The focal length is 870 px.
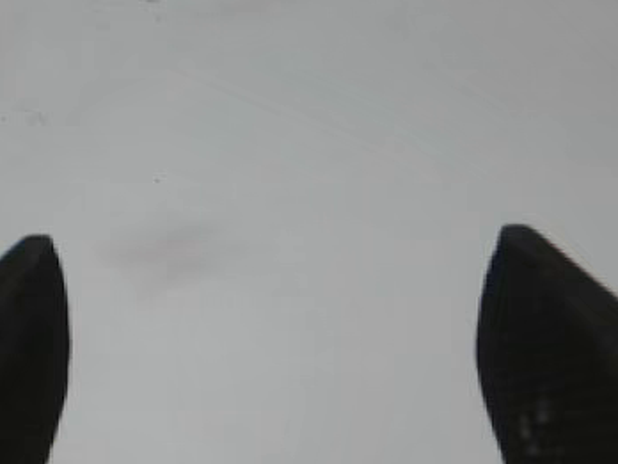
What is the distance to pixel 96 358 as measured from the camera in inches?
14.07

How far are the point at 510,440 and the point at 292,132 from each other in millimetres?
303

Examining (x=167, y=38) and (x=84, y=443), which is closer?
(x=84, y=443)

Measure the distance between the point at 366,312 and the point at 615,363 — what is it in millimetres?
272

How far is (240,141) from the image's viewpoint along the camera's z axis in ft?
1.337

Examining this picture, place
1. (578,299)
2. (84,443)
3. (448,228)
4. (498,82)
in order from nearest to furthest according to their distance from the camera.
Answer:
(578,299), (84,443), (448,228), (498,82)

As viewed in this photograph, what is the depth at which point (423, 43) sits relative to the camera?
43.2 centimetres

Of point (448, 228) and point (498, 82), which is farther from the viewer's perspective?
point (498, 82)

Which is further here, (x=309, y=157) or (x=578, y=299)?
(x=309, y=157)

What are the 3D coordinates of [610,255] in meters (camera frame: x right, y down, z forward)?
(0.124, 0.009, 0.367)

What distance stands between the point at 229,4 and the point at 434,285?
0.193 metres

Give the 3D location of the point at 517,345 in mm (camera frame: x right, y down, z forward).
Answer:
(26, 14, 112)

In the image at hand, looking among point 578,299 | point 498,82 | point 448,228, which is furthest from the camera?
point 498,82

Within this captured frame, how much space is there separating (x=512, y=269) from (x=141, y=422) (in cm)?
25.8

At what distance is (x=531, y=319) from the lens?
107 mm

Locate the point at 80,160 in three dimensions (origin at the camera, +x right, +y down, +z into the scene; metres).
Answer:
(-0.107, -0.033, 0.407)

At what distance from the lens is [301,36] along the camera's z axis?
44.0 cm

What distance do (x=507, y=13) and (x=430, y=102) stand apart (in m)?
0.071

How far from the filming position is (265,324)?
1.184 feet

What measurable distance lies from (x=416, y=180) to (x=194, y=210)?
0.100m

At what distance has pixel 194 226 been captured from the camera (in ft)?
1.265

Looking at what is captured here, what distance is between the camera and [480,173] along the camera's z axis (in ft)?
1.283

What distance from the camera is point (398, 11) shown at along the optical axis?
44.5 cm
